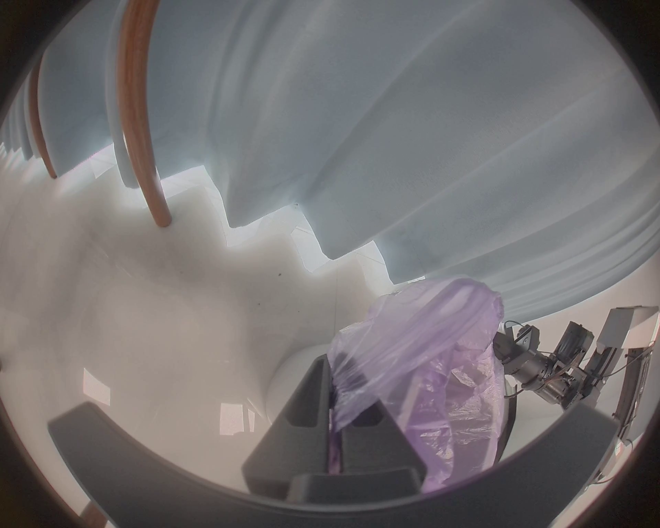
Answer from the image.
**Question:** How do pixel (397, 133) and pixel (253, 272) compare, which is closer to the camera?
**Answer:** The nearer one is pixel (397, 133).

**Question:** Depth-wise, pixel (394, 184) or pixel (227, 237): which comes first?
**Answer:** Pixel (394, 184) is the nearer one.

**Question:** What margin of depth does pixel (336, 290) have over pixel (324, 337), in inches?
**Answer:** Roughly 2.4 inches farther from the camera.

**Question:** dist pixel (336, 290) to pixel (227, 237), in inches?
**Answer:** It's about 9.7 inches.

